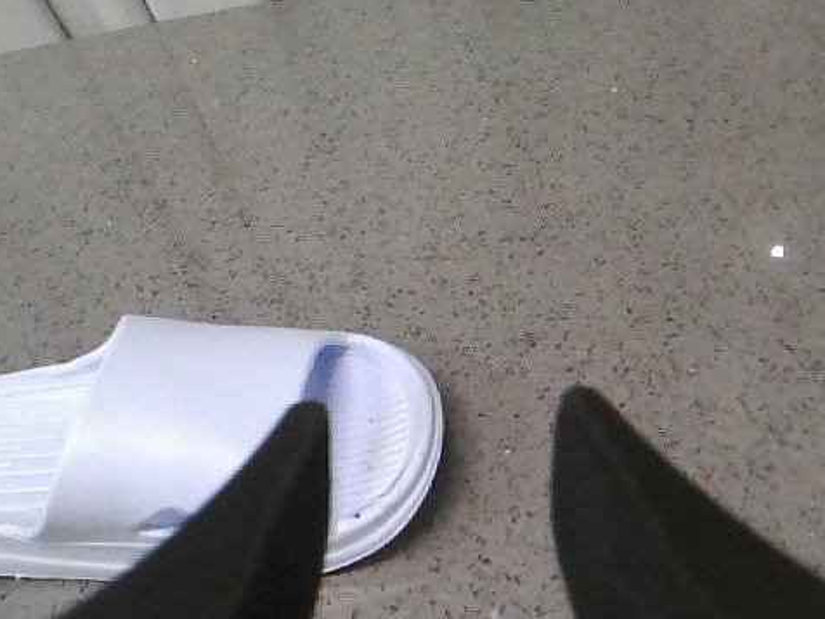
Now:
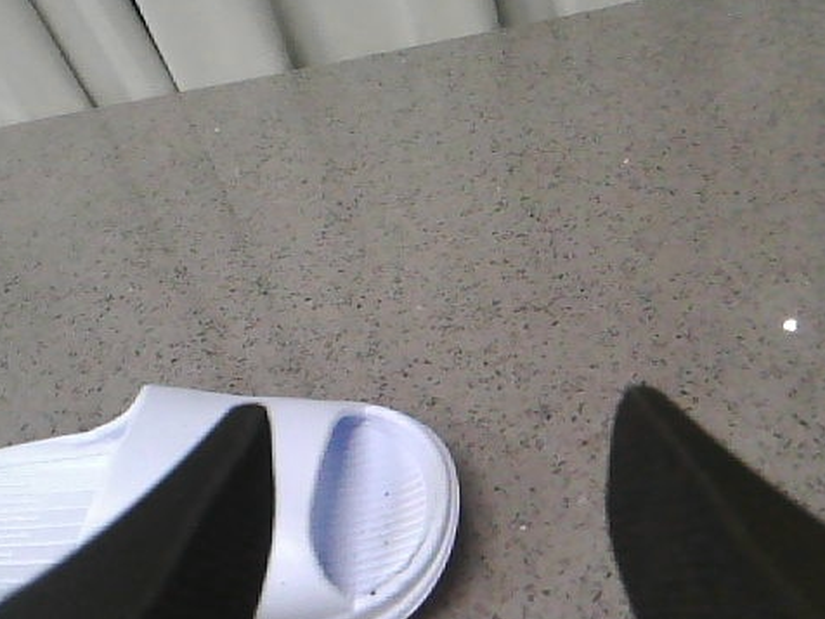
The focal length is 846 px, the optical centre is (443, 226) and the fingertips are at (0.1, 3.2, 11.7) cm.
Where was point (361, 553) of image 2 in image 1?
[345, 478]
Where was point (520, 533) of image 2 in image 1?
[504, 457]
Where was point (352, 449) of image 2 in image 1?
[336, 377]
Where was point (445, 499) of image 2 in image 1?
[428, 425]
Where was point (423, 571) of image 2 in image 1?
[407, 494]
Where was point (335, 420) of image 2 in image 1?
[318, 349]
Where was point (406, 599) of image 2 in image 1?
[389, 521]
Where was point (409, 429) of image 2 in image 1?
[394, 357]
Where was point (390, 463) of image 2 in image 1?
[374, 390]
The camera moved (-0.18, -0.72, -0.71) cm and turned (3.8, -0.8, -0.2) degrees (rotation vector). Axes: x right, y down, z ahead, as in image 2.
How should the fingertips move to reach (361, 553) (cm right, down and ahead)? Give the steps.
Match in image 1: (345, 478)
Lens distortion: small
With the camera's turn undone = (345, 478) rotated by (-3.8, 0.8, 0.2) degrees = (354, 540)
Shift in y = 540 − 553 = -13 px
Pixels from centre = 540 − 226 = 314 px
Depth = (focal length × move down − pixels from centre × move ahead) ÷ shift = (846 × (-0.72) − 314 × (-0.71)) ÷ (-13) = (-609.12 − (-222.94)) ÷ (-13) = -386.18 ÷ (-13) = 29.7 cm
Right of the camera = (x − centre x) × depth ÷ focal length = (361 − 443) × 29.7 ÷ 846 = -2.9 cm
Down from the camera = (y − centre y) × depth ÷ focal length = (553 − 226) × 29.7 ÷ 846 = 11.5 cm
From the fingertips = (right, down, depth) − fingertips = (-2.9, 11.5, 29.7) − (0.1, 3.2, 11.7) = (-3.0, 8.3, 18.0) cm
If I closed now, would that point be between the fingertips? no
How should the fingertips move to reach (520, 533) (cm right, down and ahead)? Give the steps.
Match in image 1: (504, 457)
Lens distortion: small, but the parallax is too slight for a reliable depth
Depth ≈ 31.5 cm
Right of the camera = (x − centre x) × depth ÷ focal length = (520 − 443) × 31.5 ÷ 846 = 2.9 cm
Down from the camera = (y − centre y) × depth ÷ focal length = (533 − 226) × 31.5 ÷ 846 = 11.4 cm
From the fingertips = (right, down, depth) − fingertips = (2.9, 11.4, 31.5) − (0.1, 3.2, 11.7) = (2.8, 8.2, 19.8) cm
If I closed now, would that point be between the fingertips? no
